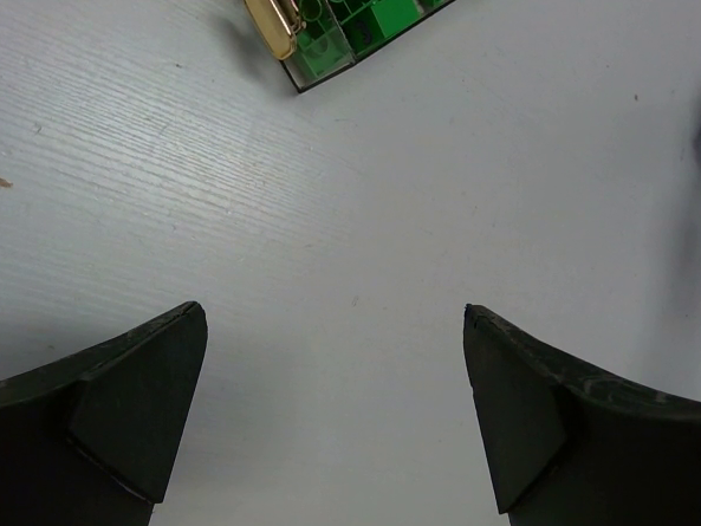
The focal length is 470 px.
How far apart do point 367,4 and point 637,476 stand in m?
0.258

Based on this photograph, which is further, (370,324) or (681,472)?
(370,324)

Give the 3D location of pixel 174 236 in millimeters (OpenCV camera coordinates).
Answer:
(-95, -14, 249)

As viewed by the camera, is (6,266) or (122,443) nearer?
(122,443)

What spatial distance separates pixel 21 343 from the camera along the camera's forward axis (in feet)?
0.711

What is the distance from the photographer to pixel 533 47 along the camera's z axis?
0.383 metres

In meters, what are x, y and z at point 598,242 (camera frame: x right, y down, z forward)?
(0.240, -0.019, 0.446)

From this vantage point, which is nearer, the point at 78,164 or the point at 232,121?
the point at 78,164

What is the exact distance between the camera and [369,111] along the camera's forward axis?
1.004 ft

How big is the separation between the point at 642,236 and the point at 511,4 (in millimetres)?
280

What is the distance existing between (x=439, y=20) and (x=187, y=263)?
24.4 cm

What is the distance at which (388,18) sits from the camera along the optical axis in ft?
0.878

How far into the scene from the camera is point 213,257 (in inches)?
10.24

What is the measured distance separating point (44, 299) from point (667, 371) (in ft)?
2.000

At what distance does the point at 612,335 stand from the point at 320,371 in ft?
1.090

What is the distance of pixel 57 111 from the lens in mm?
218

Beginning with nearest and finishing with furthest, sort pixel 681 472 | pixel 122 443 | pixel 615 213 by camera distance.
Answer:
1. pixel 681 472
2. pixel 122 443
3. pixel 615 213

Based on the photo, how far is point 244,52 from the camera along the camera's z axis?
0.261 metres

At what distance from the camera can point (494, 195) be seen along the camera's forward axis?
1.214 feet

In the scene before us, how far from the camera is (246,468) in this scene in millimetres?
278

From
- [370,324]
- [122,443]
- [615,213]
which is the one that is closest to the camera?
[122,443]

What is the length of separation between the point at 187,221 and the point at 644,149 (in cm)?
46.5

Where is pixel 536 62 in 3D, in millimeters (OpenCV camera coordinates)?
(155, -168, 385)
